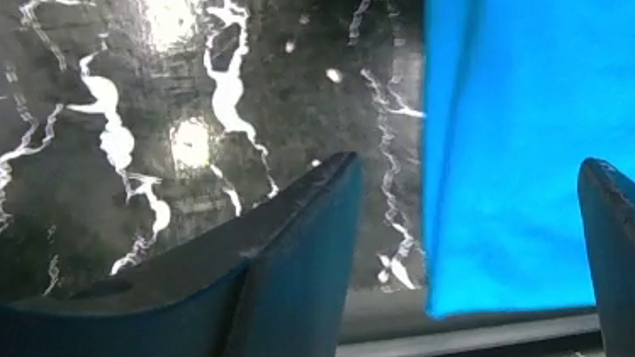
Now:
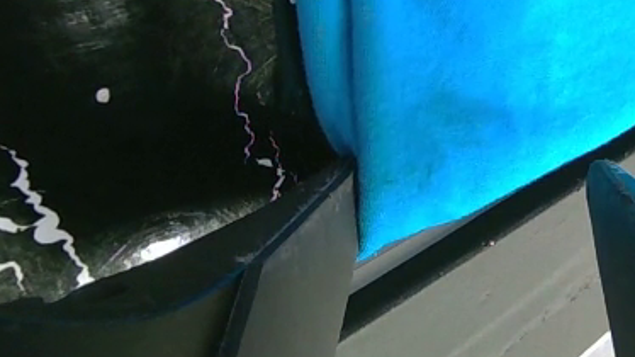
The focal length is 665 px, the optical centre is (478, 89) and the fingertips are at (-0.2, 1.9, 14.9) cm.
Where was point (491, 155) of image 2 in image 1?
[548, 265]
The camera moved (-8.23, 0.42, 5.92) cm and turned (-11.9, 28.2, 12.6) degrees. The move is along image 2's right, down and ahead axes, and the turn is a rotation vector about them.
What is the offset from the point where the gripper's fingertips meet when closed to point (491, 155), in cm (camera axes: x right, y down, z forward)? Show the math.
In image 1: (548, 265)
Lens distortion: small
Without the rotation = (548, 265) rotated by (11.9, -28.2, -12.6) degrees = (235, 145)
Shift in x = 235 - 491 = -256 px
Pixels from centre = 235 - 478 = -243 px
Depth = (focal length * move right - pixels from centre * move ahead) / shift = (665 * (-8.23) - (-243) * 5.92) / (-256) = (-5472.95 - (-1438.56)) / (-256) = -4034.39 / (-256) = 15.8 cm
Right of the camera = (x - centre x) * depth / focal length = (491 - 478) * 15.8 / 665 = 0.3 cm
Down from the camera = (y - centre y) * depth / focal length = (155 - 89) * 15.8 / 665 = 1.6 cm
From the fingertips = (right, down, depth) - fingertips = (0.3, 1.6, 15.8) - (-0.2, 1.9, 14.9) = (0.5, -0.3, 0.9) cm
Is that point where the fingertips would close? maybe
